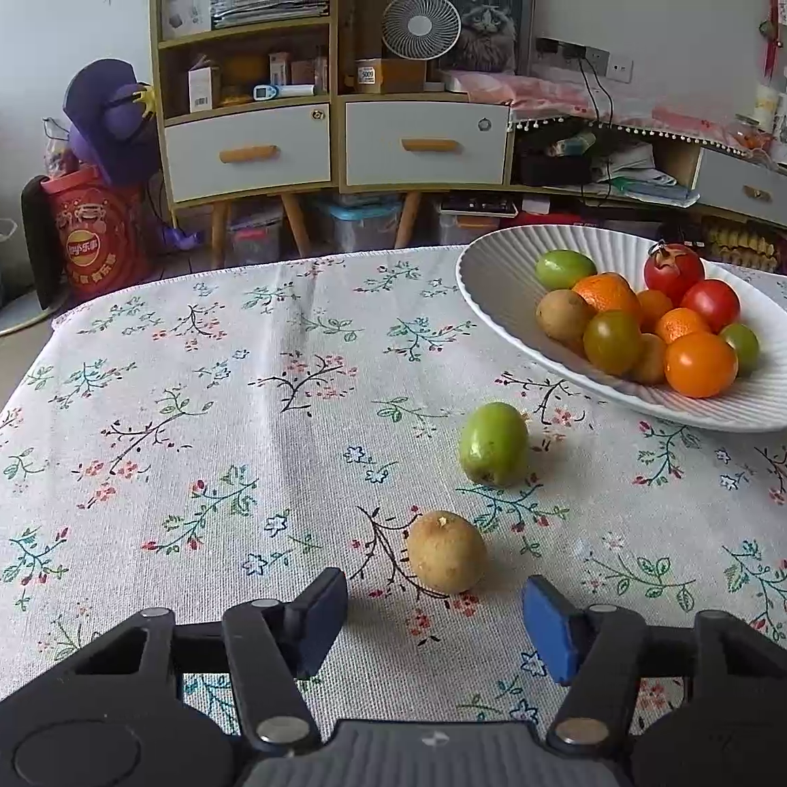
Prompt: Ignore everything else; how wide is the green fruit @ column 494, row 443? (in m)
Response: 0.027 m

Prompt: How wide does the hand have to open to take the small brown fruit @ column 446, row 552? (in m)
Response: 0.026 m

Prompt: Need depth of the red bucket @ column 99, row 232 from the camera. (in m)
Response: 0.907 m

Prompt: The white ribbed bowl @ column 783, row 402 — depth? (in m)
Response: 0.193 m

